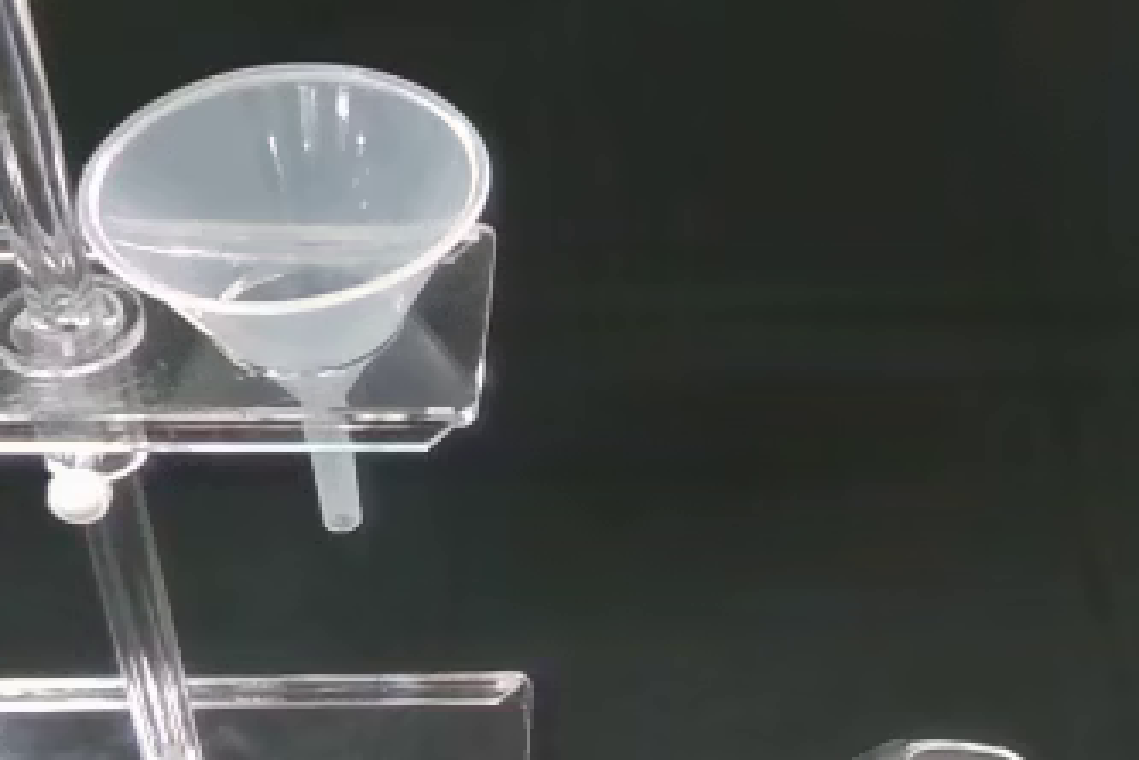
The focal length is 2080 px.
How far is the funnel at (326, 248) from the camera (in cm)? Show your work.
True size ≈ 7.7 cm
Edge pixels: (215, 344), (469, 125)
Size in the image = √((469 - 215)² + (344 - 125)²) = 335 px
Depth = focal length · true size / size in the image = 2080 · 7.7 / 335 = 47.8 cm
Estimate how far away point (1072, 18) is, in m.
0.973
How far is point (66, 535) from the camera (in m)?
0.702
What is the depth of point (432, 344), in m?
0.488
